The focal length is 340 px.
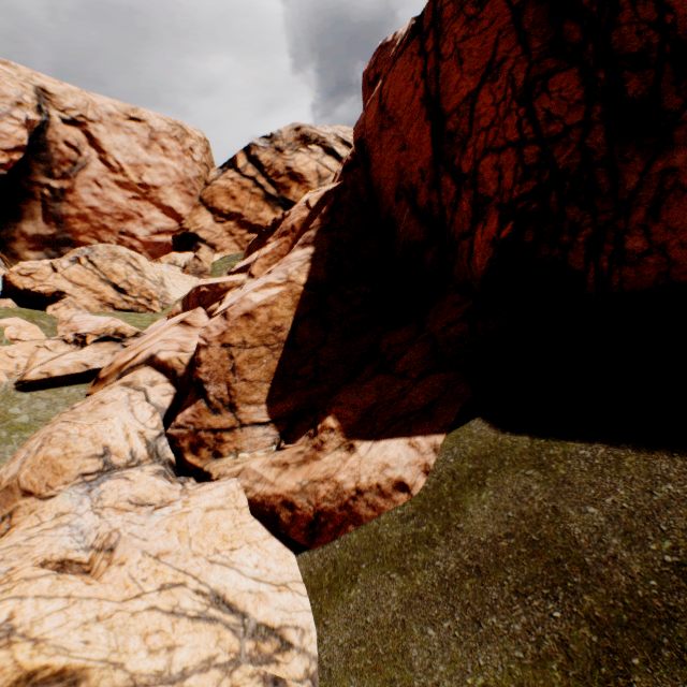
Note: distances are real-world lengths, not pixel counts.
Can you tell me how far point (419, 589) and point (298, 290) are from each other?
10.2 meters

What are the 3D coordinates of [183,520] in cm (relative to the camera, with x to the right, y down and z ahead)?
(-377, 415, 808)

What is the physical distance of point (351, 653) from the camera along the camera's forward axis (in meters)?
6.10

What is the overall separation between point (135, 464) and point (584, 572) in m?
11.2

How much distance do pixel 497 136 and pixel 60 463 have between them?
1554 cm

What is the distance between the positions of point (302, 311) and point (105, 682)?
10506mm

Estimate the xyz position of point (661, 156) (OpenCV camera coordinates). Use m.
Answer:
(7.88, -4.64, 8.50)

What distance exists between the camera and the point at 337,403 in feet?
33.0

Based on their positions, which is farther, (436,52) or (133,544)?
(436,52)

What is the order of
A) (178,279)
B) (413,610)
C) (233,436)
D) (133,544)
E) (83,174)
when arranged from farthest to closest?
(83,174)
(178,279)
(233,436)
(133,544)
(413,610)

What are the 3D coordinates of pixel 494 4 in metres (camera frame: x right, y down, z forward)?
(4.47, -10.03, 10.17)

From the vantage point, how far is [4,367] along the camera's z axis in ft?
50.9

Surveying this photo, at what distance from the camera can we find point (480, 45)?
10508mm

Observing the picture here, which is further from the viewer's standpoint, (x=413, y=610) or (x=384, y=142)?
(x=384, y=142)

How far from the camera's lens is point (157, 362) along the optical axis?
14.8 meters

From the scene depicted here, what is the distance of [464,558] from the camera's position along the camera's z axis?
20.1 ft

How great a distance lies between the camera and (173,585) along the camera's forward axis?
256 inches

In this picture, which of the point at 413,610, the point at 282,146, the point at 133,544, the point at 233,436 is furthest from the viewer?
the point at 282,146

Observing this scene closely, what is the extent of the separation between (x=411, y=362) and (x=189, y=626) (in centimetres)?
755

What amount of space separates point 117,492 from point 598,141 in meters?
15.8

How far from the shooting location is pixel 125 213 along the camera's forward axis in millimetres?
33344

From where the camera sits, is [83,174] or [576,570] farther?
[83,174]

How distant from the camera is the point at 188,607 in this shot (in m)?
6.20
